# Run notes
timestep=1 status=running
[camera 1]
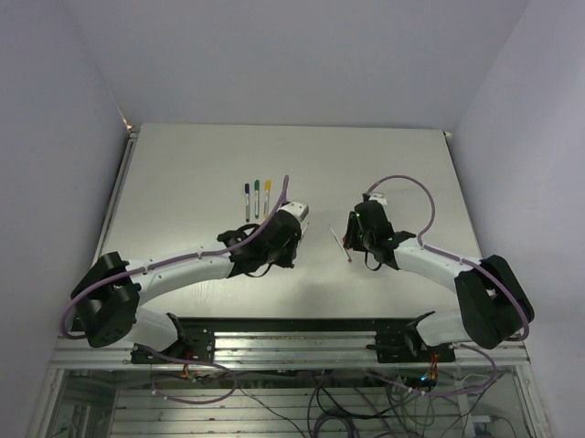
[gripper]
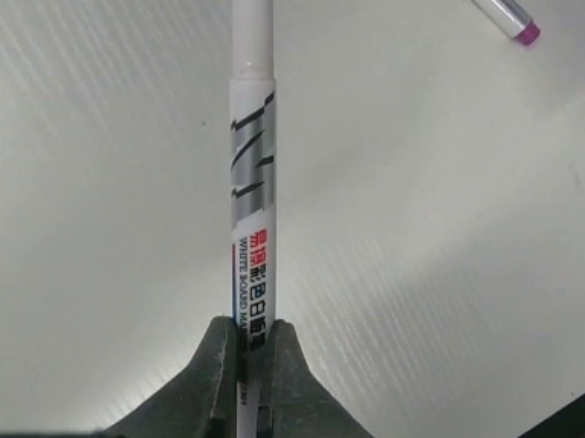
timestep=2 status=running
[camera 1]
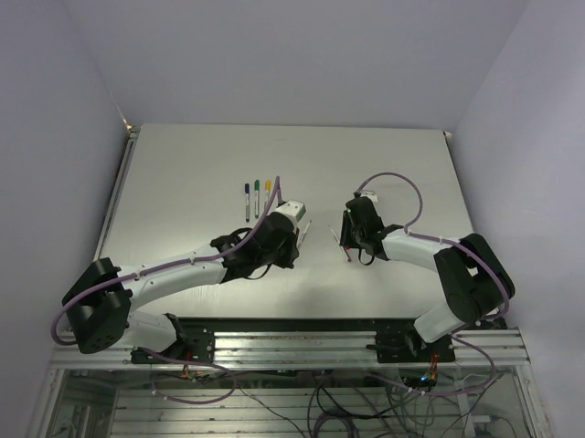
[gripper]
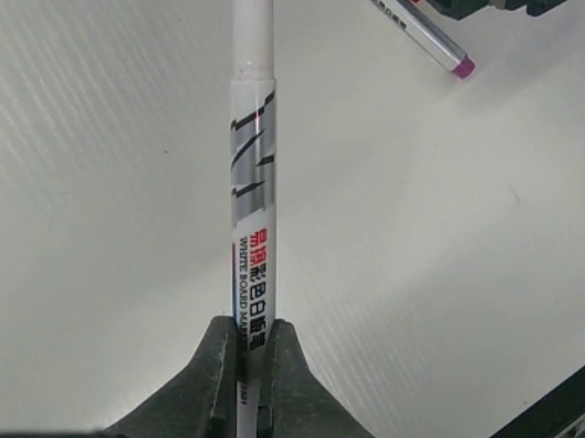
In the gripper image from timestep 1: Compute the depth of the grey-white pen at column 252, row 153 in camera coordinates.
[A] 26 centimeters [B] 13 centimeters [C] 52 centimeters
[B]
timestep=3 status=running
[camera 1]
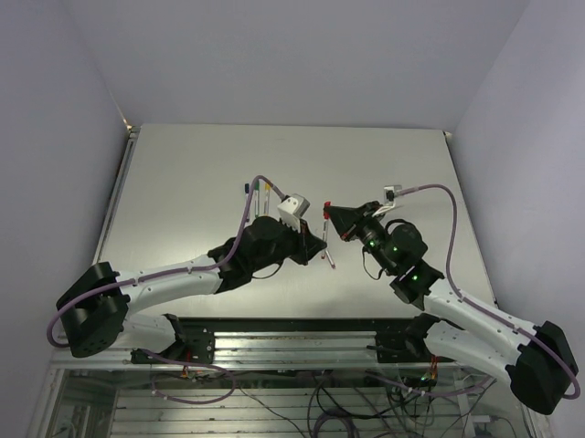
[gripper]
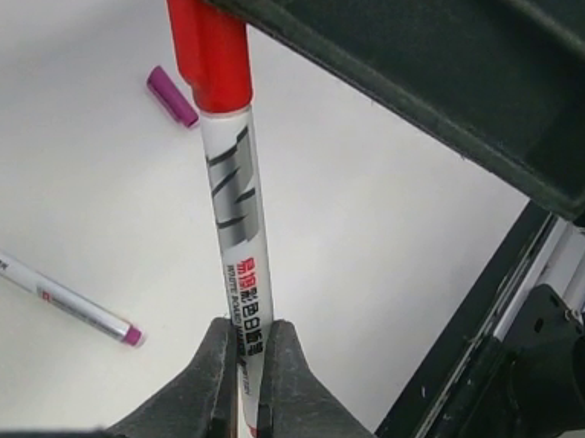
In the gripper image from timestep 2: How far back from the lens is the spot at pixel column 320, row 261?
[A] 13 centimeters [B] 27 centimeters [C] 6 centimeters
[B]
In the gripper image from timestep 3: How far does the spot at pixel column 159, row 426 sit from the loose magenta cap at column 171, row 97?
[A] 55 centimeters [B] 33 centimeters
[B]
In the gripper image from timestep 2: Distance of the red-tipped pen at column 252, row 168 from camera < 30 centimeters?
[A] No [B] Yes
[B]
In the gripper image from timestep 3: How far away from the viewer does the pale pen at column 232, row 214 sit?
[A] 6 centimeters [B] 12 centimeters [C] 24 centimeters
[B]
